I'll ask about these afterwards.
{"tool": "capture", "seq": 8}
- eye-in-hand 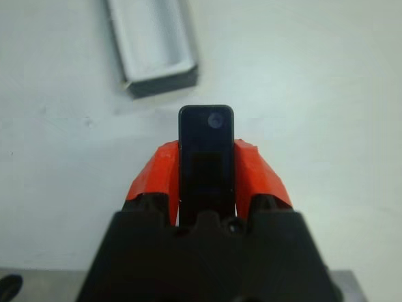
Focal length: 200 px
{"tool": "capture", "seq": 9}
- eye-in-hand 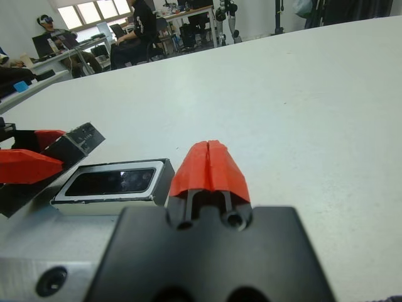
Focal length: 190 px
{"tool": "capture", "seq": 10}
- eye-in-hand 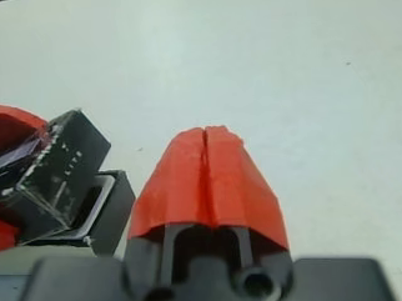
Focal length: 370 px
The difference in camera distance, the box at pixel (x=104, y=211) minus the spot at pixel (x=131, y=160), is -6.0 cm.
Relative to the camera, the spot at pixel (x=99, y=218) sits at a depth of 14.7 cm.
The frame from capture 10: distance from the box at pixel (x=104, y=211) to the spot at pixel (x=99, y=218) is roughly 0.4 cm
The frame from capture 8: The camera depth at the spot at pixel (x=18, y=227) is 12.7 cm.
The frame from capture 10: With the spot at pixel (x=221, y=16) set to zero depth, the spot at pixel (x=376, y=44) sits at -10.1 cm.
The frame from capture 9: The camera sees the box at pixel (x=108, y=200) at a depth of 15.4 cm.
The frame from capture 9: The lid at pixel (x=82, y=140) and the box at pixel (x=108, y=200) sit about 7.3 cm from each other.
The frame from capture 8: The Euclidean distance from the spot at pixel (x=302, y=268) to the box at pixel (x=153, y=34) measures 15.8 cm.
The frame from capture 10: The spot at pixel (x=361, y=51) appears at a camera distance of 24.2 cm.
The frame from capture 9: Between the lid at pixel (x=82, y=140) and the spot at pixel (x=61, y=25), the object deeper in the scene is the spot at pixel (x=61, y=25).
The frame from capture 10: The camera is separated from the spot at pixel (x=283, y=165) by 17.8 cm.
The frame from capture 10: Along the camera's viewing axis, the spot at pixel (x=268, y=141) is 19.5 cm out.
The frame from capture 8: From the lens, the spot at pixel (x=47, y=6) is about 14.4 cm away.
